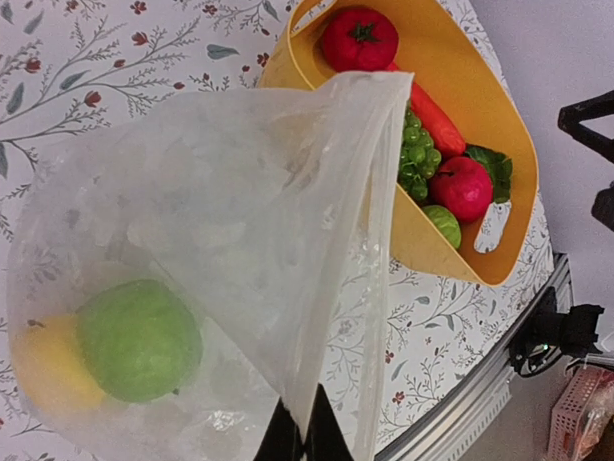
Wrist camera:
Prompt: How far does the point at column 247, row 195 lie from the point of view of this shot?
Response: Approx. 286 millimeters

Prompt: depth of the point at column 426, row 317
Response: Approx. 398 millimeters

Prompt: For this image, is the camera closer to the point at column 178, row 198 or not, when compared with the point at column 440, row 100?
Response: Yes

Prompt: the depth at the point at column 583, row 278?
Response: Approx. 615 millimeters

